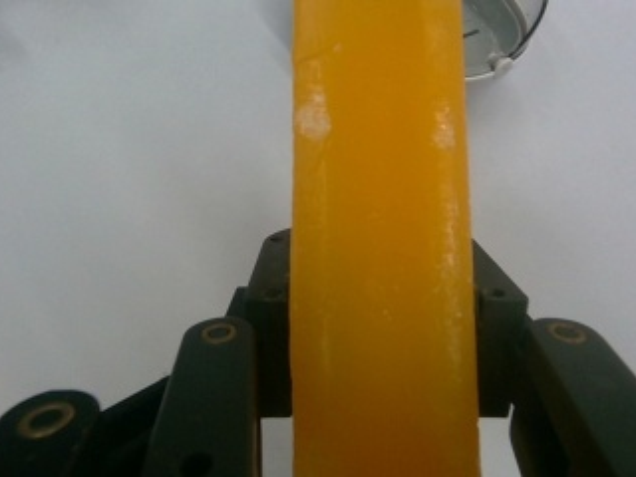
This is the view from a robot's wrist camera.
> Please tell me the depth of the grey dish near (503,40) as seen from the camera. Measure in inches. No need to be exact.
8in.
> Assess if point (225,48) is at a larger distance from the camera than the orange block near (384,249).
Yes.
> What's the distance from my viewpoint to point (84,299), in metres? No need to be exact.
0.21m.
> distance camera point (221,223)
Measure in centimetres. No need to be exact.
22cm.
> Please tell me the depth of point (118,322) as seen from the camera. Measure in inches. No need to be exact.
8in.
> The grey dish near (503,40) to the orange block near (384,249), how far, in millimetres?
191mm.
